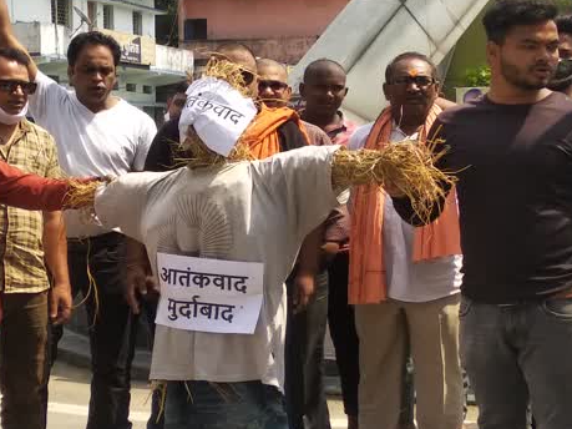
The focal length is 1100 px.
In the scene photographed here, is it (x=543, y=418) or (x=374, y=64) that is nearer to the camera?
(x=543, y=418)

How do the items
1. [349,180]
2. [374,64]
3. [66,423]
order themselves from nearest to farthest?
[349,180], [66,423], [374,64]

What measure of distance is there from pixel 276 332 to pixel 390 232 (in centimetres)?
162

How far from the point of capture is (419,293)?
5.19 meters

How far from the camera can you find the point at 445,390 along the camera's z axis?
5.24 metres

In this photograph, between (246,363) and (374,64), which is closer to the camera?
(246,363)

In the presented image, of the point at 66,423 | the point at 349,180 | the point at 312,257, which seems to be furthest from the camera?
the point at 66,423

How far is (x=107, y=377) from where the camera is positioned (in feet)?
17.6

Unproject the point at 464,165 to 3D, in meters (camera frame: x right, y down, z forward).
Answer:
(0.63, -0.17, 3.94)

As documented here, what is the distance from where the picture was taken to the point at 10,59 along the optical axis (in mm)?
4914

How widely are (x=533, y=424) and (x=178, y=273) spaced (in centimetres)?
233

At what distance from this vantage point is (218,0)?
152 feet

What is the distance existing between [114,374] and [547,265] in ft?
7.87

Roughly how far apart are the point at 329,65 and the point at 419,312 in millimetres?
1461

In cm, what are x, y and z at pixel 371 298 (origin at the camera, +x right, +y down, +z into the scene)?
(40, 40, 520)

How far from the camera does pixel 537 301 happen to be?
3.87 m

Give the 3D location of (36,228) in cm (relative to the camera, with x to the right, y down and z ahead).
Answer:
(-113, 7, 493)

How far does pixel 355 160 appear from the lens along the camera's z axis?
351 centimetres

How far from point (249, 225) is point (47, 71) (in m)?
36.2

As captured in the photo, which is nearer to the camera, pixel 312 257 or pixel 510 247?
pixel 510 247

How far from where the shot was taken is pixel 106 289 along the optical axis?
17.7 ft

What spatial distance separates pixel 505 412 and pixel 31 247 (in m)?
2.18

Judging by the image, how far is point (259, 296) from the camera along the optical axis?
12.1 feet
